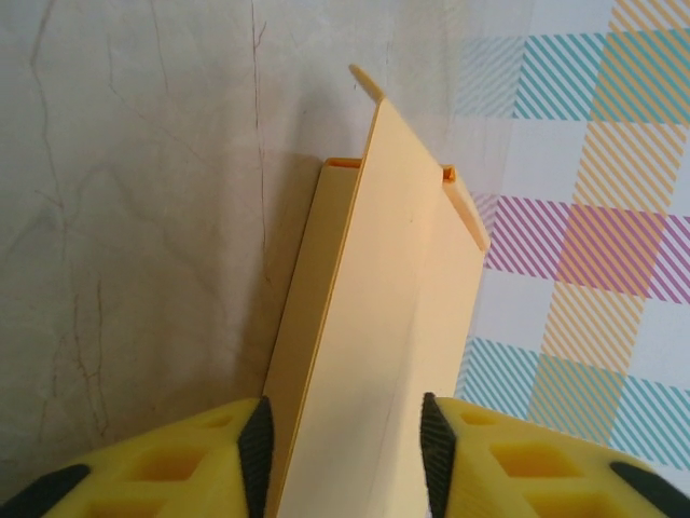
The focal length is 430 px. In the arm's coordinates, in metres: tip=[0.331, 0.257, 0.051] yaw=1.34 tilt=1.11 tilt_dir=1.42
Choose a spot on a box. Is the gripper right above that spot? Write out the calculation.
Box: pixel (377, 324)
Where the gripper would land: (346, 420)
Gap right in the picture ≈ 0.012 m
Gap up in the picture ≈ 0.018 m
Picture right, in the arm's axes = (cos(yaw), sin(yaw)) = (cos(1.34), sin(1.34)) = (0.229, 0.973)
Picture up, in the arm's axes = (-sin(yaw), cos(yaw)) = (-0.973, 0.229)
Move = gap right × picture right + gap up × picture up = 0.012 × (0.229, 0.973) + 0.018 × (-0.973, 0.229) = (-0.015, 0.016) m
New position = tip + move = (0.331, 0.257) + (-0.015, 0.016) = (0.316, 0.273) m
Length of the move = √((-0.015)² + 0.016²) = 0.022 m
Lined up (within 0.02 m)? 0.022 ≥ 0.02, so no
